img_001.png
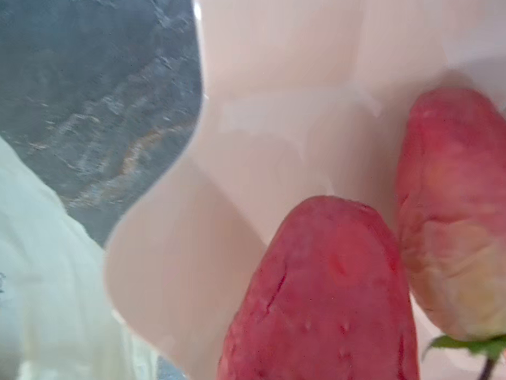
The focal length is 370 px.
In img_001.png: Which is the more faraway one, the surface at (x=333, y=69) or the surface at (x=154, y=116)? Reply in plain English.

Seen from the camera, of the surface at (x=333, y=69) and the surface at (x=154, y=116) the further one is the surface at (x=154, y=116).

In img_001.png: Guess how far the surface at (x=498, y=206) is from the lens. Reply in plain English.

The image puts the surface at (x=498, y=206) at a depth of 8 centimeters.

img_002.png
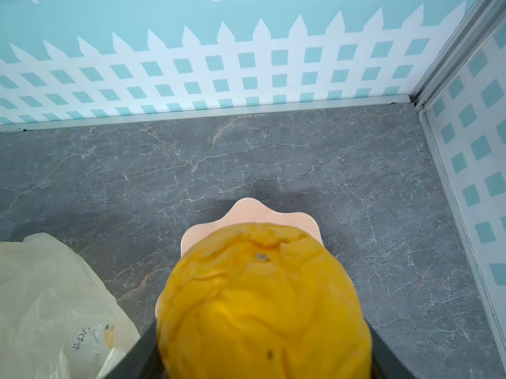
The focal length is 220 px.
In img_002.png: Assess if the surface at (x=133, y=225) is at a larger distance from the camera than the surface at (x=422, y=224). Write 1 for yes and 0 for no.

1

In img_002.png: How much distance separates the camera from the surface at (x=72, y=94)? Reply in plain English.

The surface at (x=72, y=94) lies at roughly 48 centimeters from the camera.

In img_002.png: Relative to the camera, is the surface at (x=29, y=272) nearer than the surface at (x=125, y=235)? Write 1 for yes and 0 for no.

1

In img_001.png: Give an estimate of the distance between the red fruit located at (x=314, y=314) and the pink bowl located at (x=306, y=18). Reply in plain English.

The actual distance between the red fruit located at (x=314, y=314) and the pink bowl located at (x=306, y=18) is close to 7 centimeters.

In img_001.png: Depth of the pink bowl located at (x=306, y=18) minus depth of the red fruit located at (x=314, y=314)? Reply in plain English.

Subtracting the depth of the red fruit located at (x=314, y=314) from that of the pink bowl located at (x=306, y=18) gives 3 centimeters.

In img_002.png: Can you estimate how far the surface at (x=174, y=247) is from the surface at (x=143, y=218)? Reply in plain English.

The distance separating the surface at (x=143, y=218) and the surface at (x=174, y=247) is roughly 8 centimeters.

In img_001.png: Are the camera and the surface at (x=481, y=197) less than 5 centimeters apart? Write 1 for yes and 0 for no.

0

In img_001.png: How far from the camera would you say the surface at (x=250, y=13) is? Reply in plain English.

The surface at (x=250, y=13) is at a depth of 10 centimeters.

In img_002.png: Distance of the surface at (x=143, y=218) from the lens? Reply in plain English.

The scene depth at the surface at (x=143, y=218) is 42 centimeters.

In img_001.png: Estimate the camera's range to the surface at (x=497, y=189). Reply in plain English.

The surface at (x=497, y=189) lies at roughly 8 centimeters from the camera.

